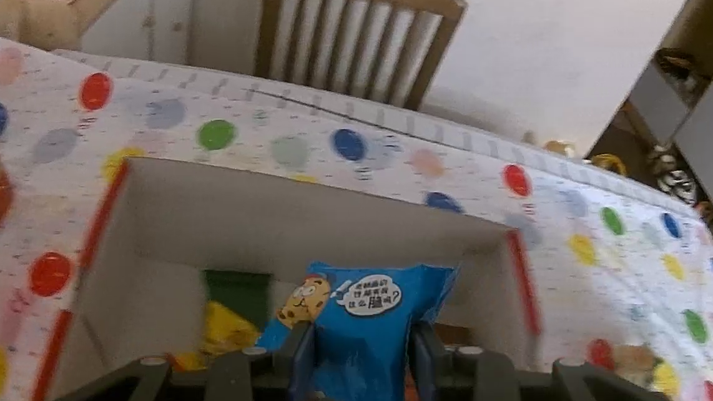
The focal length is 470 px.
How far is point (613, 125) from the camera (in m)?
2.54
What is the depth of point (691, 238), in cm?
59.8
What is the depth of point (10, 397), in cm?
22.9
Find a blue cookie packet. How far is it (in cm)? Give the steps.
Position in the image: (362, 311)
Endpoints: (325, 394), (371, 268)
Span in pixels = sqrt((371 - 325)^2 + (394 - 268)^2) = 134 px
Physical span: about 4.6 cm
Distance from the camera = focal length * physical span / span in pixels = 470 * 4.6 / 134 = 16.1 cm
